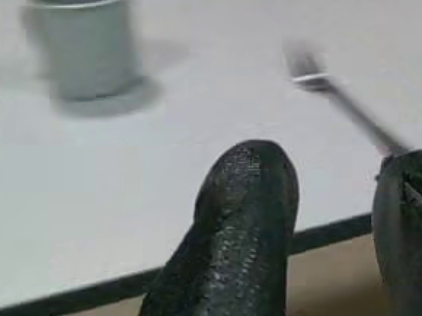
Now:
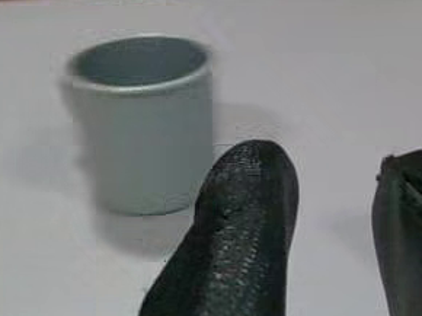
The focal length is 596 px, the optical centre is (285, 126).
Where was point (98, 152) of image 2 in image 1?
[58, 52]
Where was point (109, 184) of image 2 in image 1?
[68, 77]
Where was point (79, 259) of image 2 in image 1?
[48, 126]
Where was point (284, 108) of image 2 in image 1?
[202, 38]
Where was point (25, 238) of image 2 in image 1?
[7, 117]
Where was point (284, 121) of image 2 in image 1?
[202, 46]
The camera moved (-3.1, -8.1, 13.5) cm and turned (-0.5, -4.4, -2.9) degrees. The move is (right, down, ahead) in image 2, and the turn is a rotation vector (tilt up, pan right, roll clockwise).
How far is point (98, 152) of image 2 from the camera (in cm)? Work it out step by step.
Match in image 1: (58, 52)
Lens distortion: small
Without the rotation = (58, 52) rotated by (0.5, 4.4, 2.9) degrees = (113, 39)
Parallax in y = 39 - 152 = -113 px
Pixels from centre = 39 - 126 = -87 px
Depth = (focal length * move down - pixels from centre * move ahead) / parallax = (596 * (-8.1) - (-87) * 13.5) / (-113) = (-4827.6 - (-1174.5)) / (-113) = -3653.1 / (-113) = 32.3 cm
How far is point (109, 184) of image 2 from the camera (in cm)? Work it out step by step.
Match in image 1: (68, 77)
Lens distortion: small
Without the rotation = (68, 77) rotated by (0.5, 4.4, 2.9) degrees = (121, 63)
Parallax in y = 63 - 184 = -121 px
Pixels from centre = 63 - 126 = -63 px
Depth = (focal length * move down - pixels from centre * move ahead) / parallax = (596 * (-8.1) - (-63) * 13.5) / (-121) = (-4827.6 - (-850.5)) / (-121) = -3977.1 / (-121) = 32.9 cm
